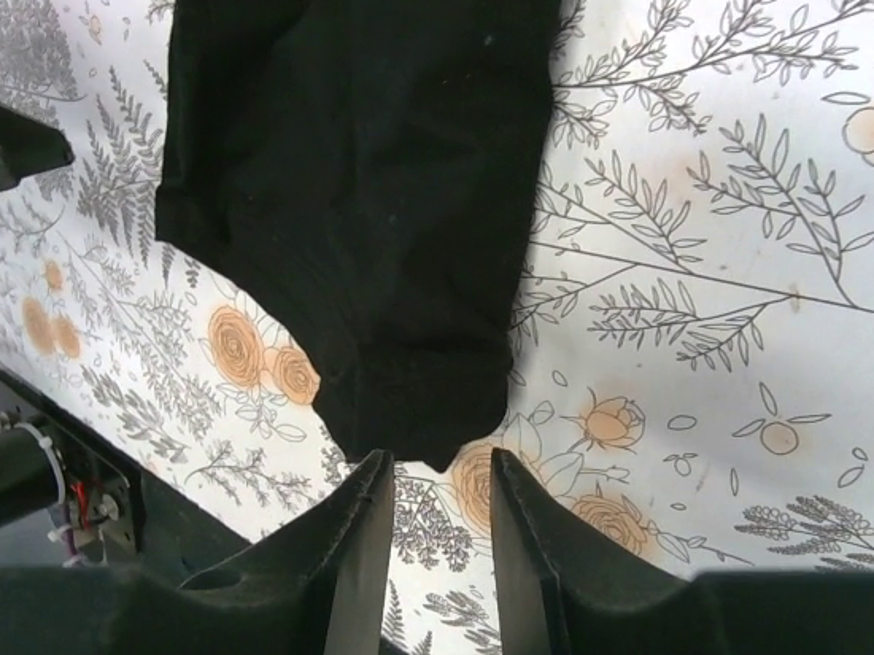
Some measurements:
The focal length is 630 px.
Tell me the sideways distance I'd have to cover to line up with the floral cloth at (x=734, y=312).
Right by 3.0 in.

Tell me the sideways distance I'd have to cover to line up with the black fabric at (x=328, y=113).
Left by 1.5 in.

How far to go forward till I'm level with the floral cloth at (x=734, y=312)?
About 1.5 in.

how far forward must the claw go to be level with the black fabric at (x=328, y=113)
About 4.6 in.

